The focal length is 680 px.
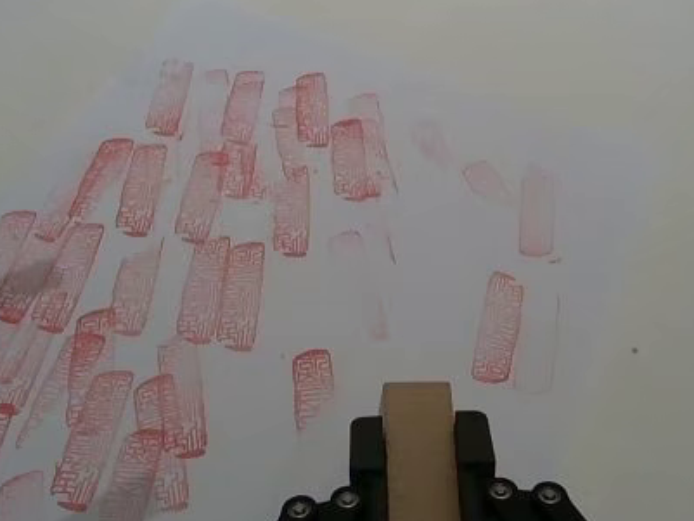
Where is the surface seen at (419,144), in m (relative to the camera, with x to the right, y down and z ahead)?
(0.025, -0.040, 0.234)

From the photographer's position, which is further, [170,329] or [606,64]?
[606,64]

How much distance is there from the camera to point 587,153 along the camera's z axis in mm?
231

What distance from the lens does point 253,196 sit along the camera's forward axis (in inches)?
8.84

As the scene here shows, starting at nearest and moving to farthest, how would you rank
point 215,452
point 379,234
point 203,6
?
1. point 215,452
2. point 379,234
3. point 203,6

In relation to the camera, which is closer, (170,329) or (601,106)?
(170,329)

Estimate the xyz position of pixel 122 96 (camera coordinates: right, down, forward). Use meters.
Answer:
(-0.078, -0.058, 0.245)

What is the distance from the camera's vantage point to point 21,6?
0.27 meters

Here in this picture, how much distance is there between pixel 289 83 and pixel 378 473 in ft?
0.48

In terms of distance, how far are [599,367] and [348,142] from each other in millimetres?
110

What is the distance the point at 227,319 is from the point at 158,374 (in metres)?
0.03

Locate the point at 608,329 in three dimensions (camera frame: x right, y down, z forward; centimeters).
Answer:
(7.9, 2.1, 20.1)

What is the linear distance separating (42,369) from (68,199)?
0.187ft

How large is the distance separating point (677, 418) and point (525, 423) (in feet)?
0.15

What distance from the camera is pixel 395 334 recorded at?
201 millimetres

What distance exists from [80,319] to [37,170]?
0.191 ft

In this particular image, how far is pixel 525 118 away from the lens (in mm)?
238

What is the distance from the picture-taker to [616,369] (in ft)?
0.64

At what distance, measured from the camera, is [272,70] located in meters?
0.25

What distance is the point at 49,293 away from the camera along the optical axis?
0.686 ft

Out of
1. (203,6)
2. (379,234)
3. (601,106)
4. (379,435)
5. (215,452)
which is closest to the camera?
(379,435)

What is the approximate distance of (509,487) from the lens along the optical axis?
5.82 inches

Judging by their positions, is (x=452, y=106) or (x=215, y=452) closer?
(x=215, y=452)
